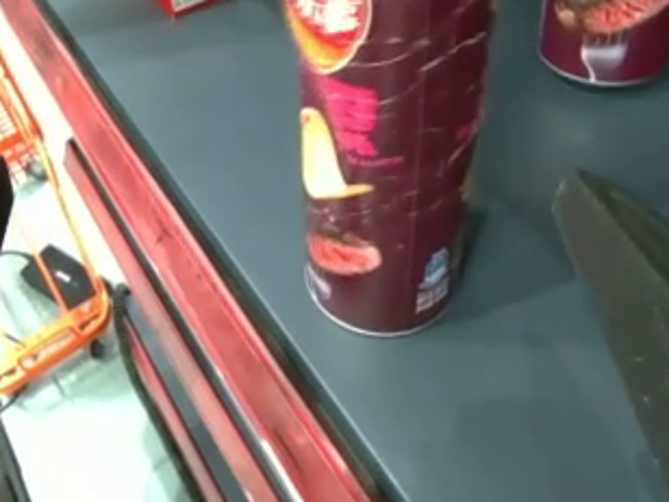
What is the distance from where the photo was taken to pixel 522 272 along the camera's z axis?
13.06 inches

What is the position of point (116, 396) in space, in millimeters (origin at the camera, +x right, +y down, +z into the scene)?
(-389, 259, 1249)

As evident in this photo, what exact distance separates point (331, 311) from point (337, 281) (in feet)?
0.081

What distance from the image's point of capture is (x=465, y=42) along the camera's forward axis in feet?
0.650

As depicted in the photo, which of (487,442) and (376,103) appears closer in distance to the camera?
(376,103)

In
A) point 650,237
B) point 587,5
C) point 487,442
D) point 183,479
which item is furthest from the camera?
point 183,479

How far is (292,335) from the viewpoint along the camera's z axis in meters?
0.314

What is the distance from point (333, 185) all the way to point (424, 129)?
4.4 centimetres

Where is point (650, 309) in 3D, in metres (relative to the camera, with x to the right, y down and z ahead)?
(0.040, 0.007, 0.099)

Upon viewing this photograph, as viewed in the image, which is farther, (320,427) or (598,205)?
(320,427)

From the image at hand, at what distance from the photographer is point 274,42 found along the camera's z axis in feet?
1.479

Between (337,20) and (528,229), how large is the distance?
0.616 feet

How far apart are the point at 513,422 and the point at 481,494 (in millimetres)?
32

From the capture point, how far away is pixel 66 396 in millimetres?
1256

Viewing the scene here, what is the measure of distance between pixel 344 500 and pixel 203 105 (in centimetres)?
24.0

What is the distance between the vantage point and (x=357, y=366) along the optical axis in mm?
305

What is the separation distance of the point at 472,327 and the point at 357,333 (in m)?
0.048

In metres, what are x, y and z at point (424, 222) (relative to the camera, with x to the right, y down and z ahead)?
(0.030, -0.010, 0.252)

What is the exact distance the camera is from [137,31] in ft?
1.541

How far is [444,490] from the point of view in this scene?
0.894ft

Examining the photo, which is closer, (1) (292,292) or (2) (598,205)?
(2) (598,205)

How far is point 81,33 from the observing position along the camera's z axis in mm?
474

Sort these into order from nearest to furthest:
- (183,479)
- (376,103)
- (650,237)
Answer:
1. (650,237)
2. (376,103)
3. (183,479)
